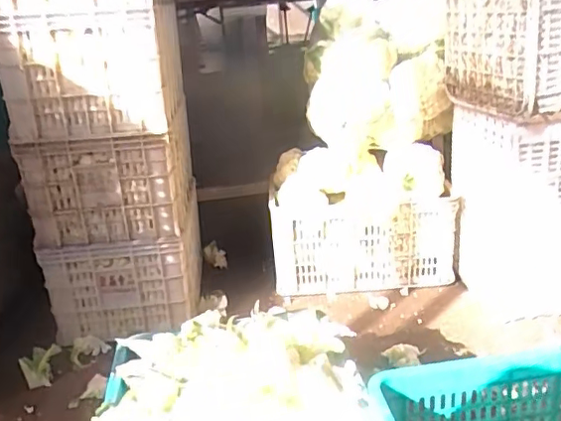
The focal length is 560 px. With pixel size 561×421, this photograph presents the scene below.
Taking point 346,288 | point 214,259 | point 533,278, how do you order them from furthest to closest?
point 214,259 → point 346,288 → point 533,278

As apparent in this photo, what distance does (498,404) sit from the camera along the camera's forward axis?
0.855 m

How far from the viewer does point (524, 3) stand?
108.5 cm

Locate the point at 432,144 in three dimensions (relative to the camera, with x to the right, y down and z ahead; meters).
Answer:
(0.466, -0.202, 1.696)

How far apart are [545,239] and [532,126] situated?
37.3cm

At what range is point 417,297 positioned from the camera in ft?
5.135

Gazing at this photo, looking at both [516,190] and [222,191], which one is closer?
[516,190]

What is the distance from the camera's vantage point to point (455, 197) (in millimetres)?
1528

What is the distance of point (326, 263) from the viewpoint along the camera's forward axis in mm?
1603

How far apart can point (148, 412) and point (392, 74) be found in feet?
3.700

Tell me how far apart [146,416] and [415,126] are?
119.2 cm

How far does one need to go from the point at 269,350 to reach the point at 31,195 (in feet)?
2.597

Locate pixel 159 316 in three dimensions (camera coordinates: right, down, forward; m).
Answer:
(-0.306, 0.268, 1.430)

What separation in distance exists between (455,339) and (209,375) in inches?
33.72

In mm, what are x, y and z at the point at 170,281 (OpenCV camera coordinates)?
(-271, 175, 1387)

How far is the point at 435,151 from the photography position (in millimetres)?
1712

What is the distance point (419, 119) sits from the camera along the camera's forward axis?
5.267 feet

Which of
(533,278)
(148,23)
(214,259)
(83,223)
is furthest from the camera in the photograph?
(214,259)

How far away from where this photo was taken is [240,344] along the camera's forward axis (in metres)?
0.845

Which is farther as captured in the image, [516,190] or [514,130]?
[516,190]

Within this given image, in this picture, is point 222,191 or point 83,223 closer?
point 83,223

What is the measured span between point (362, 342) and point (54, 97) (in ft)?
3.019

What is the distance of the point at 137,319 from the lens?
1434 mm
